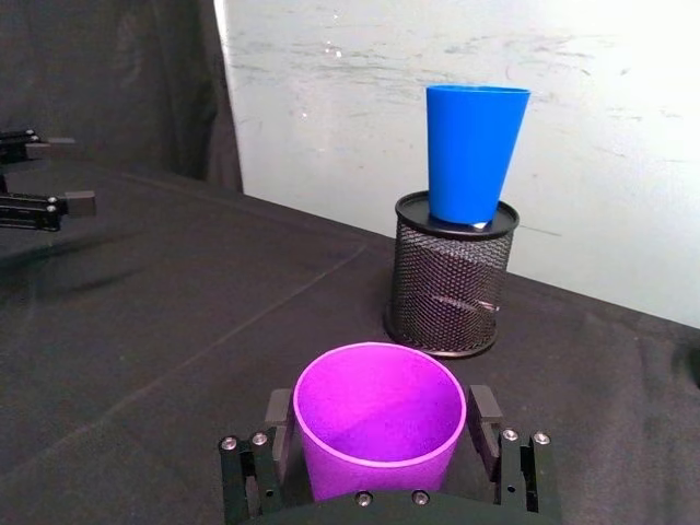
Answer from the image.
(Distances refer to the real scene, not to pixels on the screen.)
As the crow flies, the point at (683, 328) to the point at (479, 434) is 12.3 in.
Ranking the point at (366, 137) and the point at (212, 435) by depth, the farther comes out as the point at (366, 137).
In this image, the depth of the point at (626, 161) is roughly 22.1 in.
